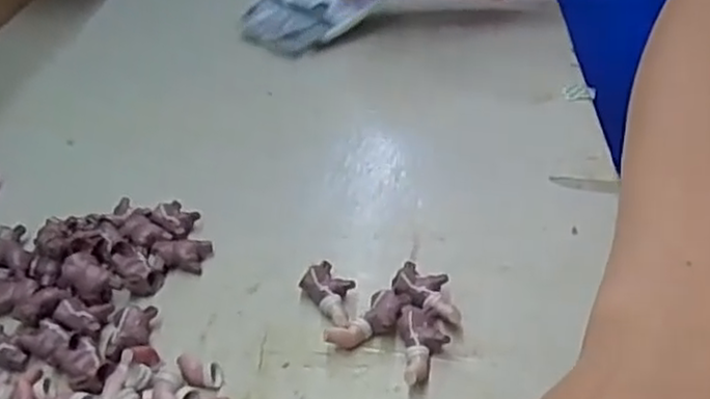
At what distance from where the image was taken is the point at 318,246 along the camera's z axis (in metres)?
0.358

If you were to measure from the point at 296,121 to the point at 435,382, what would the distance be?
0.683 ft

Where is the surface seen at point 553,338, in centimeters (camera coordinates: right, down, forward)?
(8.0, 5.6, 30.3)

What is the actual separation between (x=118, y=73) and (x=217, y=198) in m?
0.177

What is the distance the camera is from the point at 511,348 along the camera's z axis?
30.3 cm

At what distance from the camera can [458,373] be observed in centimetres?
29.6

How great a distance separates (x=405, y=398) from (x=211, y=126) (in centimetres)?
22.5

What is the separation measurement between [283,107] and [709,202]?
27.6 centimetres

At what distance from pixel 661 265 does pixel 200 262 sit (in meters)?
0.205

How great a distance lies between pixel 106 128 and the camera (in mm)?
459

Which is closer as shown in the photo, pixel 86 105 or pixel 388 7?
pixel 86 105

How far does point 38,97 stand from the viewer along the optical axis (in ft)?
1.600

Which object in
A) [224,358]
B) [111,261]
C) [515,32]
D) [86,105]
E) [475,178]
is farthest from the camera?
[515,32]

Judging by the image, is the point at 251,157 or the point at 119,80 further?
the point at 119,80

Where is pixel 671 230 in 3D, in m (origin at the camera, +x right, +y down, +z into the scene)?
(0.100, 0.010, 0.239)

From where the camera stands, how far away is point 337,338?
30.4 centimetres

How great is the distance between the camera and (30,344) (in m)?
0.307

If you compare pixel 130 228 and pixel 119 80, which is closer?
pixel 130 228

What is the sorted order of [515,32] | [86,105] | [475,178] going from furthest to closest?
[515,32] > [86,105] > [475,178]

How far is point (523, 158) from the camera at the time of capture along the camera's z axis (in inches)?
16.68

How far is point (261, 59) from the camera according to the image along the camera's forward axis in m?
0.525

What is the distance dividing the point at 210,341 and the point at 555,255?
0.158m

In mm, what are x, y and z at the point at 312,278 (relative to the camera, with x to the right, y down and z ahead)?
(-18, 34, 328)
